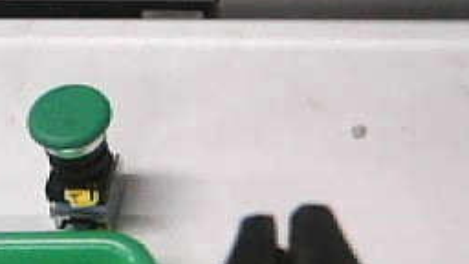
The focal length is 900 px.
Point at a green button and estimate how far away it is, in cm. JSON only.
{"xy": [70, 116], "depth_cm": 42.1}
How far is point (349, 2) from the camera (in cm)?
58.1
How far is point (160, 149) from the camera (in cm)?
50.5
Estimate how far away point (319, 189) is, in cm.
48.8
